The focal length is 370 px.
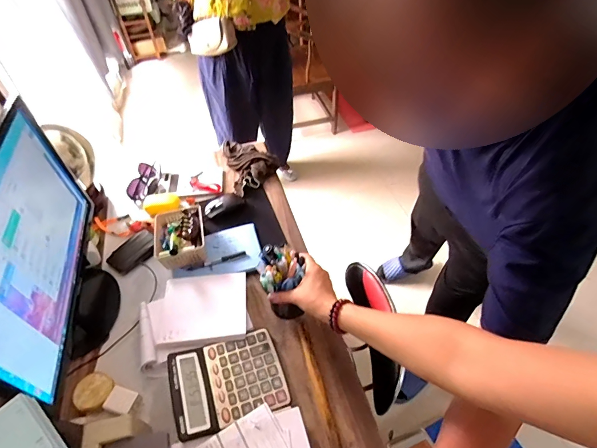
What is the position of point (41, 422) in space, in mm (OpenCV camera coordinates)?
(-324, 249, 463)

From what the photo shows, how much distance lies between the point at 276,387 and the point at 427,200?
713 mm

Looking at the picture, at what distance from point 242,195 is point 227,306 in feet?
1.25

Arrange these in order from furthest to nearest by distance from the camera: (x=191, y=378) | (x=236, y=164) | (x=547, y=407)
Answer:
1. (x=236, y=164)
2. (x=191, y=378)
3. (x=547, y=407)

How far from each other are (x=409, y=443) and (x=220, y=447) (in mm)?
382

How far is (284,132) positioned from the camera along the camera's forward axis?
7.225ft

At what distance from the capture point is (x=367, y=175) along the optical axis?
224.2 cm

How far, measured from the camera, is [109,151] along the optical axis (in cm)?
258.6

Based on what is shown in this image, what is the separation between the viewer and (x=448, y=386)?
419 mm

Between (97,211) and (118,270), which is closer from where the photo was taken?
(118,270)

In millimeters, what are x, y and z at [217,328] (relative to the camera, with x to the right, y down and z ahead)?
(-163, 210, 740)

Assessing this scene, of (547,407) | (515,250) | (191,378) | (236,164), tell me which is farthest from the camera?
(236,164)

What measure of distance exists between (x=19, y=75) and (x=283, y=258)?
2.21 m

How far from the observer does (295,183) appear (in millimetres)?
2325

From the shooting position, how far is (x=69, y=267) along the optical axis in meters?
0.74

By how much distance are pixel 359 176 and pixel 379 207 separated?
18.79 inches

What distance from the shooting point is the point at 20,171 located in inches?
25.94

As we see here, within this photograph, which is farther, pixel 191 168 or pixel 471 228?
pixel 191 168

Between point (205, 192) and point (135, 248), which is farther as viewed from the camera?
point (205, 192)

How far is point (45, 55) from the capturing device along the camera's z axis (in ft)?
6.80

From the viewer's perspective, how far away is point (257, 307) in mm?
808

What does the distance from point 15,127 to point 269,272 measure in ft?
1.75

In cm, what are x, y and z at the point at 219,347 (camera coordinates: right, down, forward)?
(-15.6, 24.1, 72.1)
